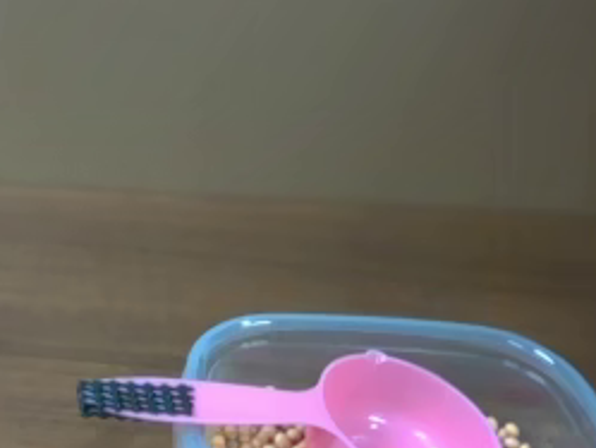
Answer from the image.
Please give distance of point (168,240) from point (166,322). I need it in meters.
0.104
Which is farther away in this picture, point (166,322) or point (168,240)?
point (168,240)
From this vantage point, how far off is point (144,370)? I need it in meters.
0.417
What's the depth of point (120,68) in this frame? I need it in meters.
0.583
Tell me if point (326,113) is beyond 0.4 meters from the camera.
yes
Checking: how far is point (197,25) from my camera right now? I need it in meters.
0.574
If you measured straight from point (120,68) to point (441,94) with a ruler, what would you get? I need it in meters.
0.247
